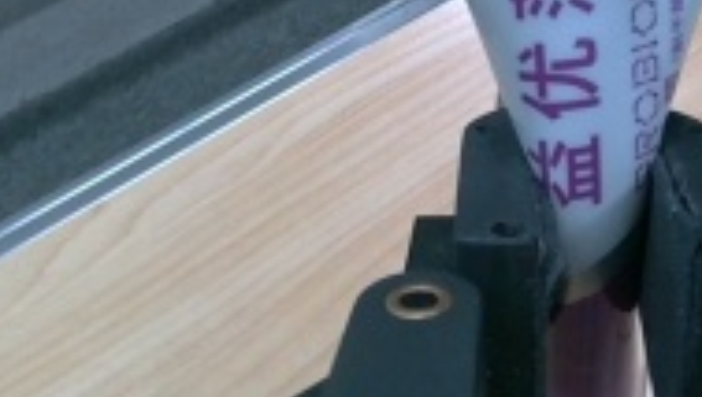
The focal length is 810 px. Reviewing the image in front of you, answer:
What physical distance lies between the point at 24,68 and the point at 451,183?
1258mm

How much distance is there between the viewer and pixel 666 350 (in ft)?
0.27

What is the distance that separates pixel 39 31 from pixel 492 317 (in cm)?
152.7

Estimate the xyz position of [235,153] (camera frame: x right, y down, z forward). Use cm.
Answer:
(-4.8, -2.0, 36.3)

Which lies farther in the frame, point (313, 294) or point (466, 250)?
point (313, 294)

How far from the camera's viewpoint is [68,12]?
58.53 inches

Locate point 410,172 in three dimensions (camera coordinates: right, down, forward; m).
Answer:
(0.025, -0.011, 0.334)

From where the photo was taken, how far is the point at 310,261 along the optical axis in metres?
0.32

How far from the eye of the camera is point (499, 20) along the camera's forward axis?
0.08 meters

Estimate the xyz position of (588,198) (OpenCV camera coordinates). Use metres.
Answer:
(0.026, 0.000, 0.087)

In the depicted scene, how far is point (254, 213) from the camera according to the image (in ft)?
1.12

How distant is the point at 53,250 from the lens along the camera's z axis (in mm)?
357

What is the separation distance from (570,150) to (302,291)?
0.782ft

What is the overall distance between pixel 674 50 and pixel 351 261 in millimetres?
243

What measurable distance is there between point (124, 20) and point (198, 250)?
119.7 cm

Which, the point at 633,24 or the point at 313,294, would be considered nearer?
the point at 633,24

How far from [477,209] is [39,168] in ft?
4.23

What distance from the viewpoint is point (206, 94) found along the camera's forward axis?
1294 millimetres

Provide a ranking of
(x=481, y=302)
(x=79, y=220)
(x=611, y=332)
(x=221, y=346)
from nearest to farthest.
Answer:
(x=481, y=302), (x=611, y=332), (x=221, y=346), (x=79, y=220)

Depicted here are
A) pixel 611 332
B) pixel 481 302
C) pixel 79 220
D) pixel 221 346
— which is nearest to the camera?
pixel 481 302

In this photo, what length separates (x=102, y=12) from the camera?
146.6 cm

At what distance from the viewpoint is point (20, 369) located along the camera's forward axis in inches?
12.91
